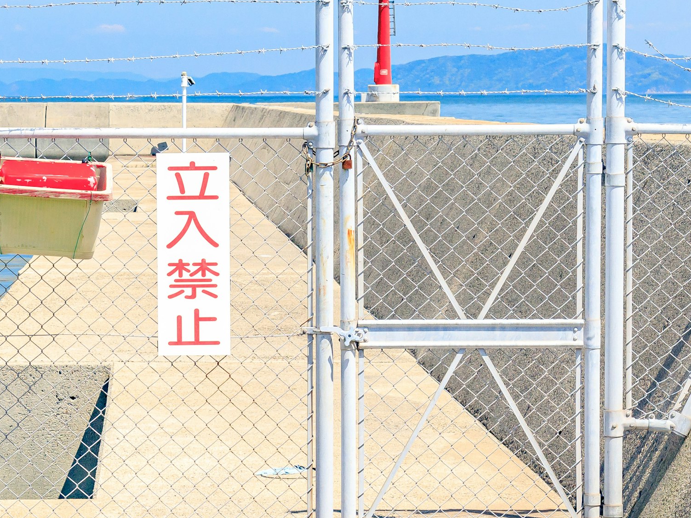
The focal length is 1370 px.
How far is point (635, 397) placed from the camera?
7.08 m

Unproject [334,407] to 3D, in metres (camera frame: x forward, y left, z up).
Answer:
(6.72, 0.06, -0.72)

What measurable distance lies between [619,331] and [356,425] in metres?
1.23

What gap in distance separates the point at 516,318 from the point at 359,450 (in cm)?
110

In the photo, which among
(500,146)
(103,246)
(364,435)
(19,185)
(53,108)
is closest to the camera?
(19,185)

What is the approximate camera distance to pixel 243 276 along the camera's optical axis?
46.0 ft

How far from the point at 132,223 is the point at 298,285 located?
4.85 m

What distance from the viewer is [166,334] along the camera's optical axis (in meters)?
6.14

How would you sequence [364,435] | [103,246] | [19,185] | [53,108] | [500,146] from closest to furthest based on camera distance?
[19,185]
[364,435]
[500,146]
[103,246]
[53,108]

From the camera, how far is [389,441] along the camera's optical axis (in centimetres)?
812

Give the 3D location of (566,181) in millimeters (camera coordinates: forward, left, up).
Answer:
(9040, -1403, 496)

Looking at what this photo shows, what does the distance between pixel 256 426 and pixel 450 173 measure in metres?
3.68

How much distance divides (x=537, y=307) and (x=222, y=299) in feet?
9.94

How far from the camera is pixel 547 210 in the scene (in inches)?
359

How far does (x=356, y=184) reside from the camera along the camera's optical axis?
631cm

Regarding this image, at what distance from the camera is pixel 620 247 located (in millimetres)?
6294

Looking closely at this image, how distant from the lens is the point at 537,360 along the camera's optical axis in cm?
867

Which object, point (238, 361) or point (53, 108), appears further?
point (53, 108)

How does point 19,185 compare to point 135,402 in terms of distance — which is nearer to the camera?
point 19,185

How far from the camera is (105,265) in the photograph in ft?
46.8

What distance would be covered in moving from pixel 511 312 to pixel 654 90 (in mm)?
1842

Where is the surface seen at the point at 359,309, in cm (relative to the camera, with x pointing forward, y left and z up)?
(643, -6, -24)
